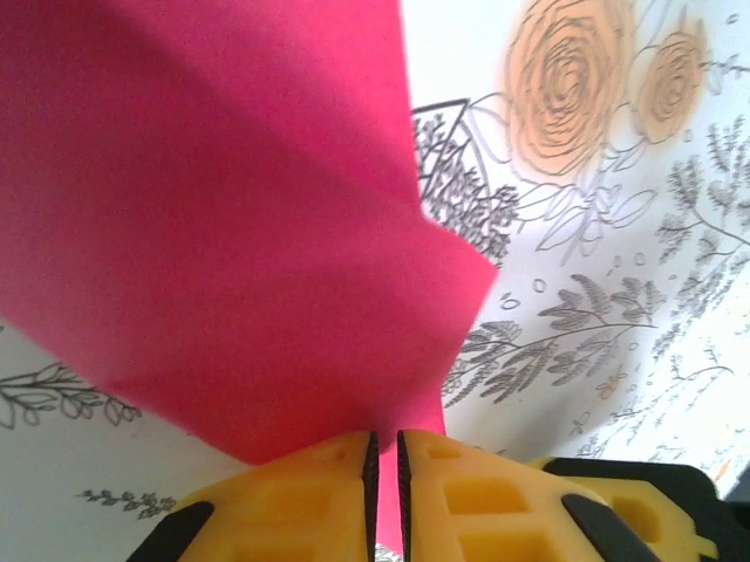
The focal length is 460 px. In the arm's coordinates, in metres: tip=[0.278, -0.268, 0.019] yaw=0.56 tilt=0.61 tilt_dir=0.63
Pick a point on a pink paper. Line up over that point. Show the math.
Pink paper: at (219, 248)
Spot straight below the gripper: (377, 438)
Offset right in the image: about -0.026 m
Offset up in the image: about 0.048 m
Image right, in the arm's axes = (cos(yaw), sin(yaw)) = (cos(0.56), sin(0.56)) = (0.847, 0.531)
Image up, in the arm's axes = (-sin(yaw), cos(yaw)) = (-0.531, 0.847)
Move = offset right * image right + offset up * image up = -0.026 * (0.847, 0.531) + 0.048 * (-0.531, 0.847) = (-0.048, 0.027) m
Target = tip + move = (0.278, -0.268) + (-0.048, 0.027) = (0.230, -0.241) m
Distance to move = sqrt((-0.048)^2 + 0.027^2) = 0.055 m
Lined up to begin with (within 0.02 m)? 0.055 >= 0.02, so no
